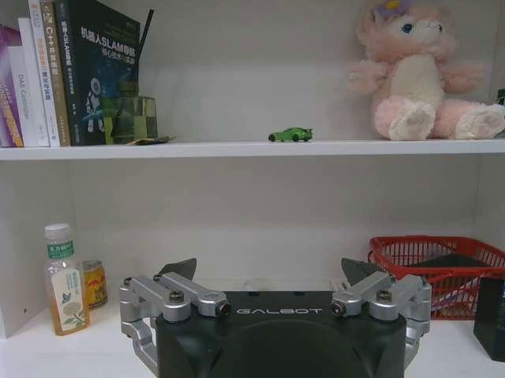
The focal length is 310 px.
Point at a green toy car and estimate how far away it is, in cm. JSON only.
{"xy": [295, 134], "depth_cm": 53.1}
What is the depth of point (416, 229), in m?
0.728
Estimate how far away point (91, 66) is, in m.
0.550
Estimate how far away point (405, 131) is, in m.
0.487
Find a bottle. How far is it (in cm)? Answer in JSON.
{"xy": [64, 271], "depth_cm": 55.1}
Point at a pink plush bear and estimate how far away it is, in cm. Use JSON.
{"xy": [409, 41], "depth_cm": 55.3}
